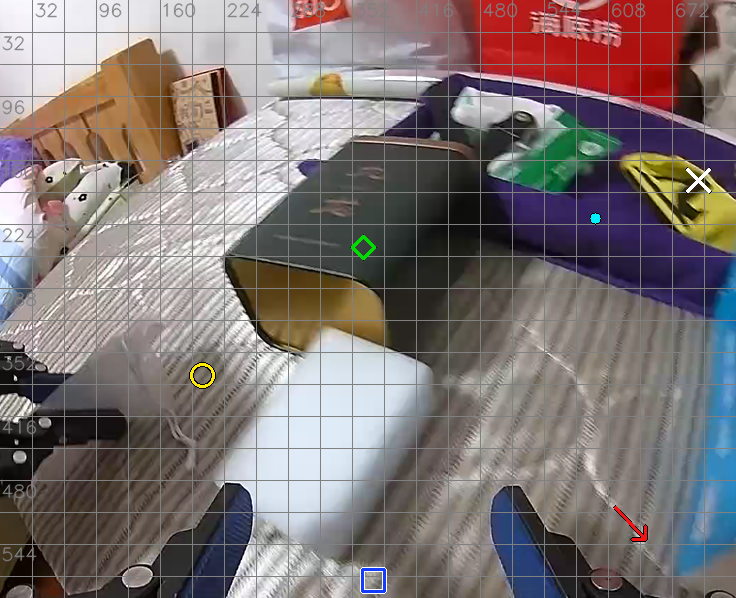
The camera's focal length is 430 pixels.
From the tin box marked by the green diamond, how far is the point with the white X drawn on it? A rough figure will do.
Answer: 10 inches
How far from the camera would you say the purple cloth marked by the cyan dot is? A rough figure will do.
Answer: 8 inches
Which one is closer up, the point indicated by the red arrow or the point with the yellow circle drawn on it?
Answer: the point indicated by the red arrow
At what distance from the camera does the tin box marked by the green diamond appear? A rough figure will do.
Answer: 7 inches
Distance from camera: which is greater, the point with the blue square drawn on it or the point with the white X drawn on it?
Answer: the point with the white X drawn on it
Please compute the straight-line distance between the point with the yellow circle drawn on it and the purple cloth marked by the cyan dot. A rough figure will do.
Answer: 9 inches
